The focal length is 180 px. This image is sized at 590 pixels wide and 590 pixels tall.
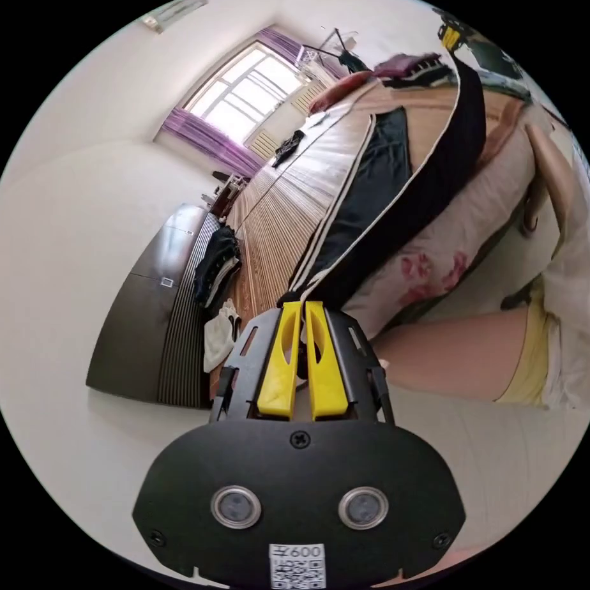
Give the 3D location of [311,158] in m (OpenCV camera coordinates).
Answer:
(0.123, -1.095, 1.210)

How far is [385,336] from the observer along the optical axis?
24.02 inches

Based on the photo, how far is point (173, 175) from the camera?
275.7 centimetres

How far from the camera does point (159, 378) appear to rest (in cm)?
93.0

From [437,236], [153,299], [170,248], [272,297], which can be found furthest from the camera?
[170,248]

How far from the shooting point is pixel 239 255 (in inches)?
55.33

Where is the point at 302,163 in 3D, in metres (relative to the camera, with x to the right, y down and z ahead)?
(0.059, -1.091, 1.274)

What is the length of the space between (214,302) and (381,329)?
132.4cm

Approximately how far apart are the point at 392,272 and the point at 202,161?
19.207 ft

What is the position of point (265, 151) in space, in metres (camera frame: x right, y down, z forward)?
(-0.876, -4.222, 4.349)

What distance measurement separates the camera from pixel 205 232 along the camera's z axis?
2304 mm

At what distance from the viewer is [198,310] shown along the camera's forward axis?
1.482m

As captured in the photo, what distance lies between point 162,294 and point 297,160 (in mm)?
1669

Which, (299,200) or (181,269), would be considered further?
(181,269)

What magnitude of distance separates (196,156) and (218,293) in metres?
4.966

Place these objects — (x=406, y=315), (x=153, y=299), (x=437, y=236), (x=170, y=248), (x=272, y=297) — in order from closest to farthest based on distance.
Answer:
1. (x=437, y=236)
2. (x=406, y=315)
3. (x=272, y=297)
4. (x=153, y=299)
5. (x=170, y=248)

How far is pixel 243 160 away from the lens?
430.2 cm

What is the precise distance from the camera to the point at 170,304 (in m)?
1.331

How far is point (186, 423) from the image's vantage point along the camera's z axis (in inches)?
34.72

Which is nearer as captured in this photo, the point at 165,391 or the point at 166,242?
the point at 165,391

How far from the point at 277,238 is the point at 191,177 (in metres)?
3.963

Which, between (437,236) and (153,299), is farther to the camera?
(153,299)

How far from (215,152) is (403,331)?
19.387ft
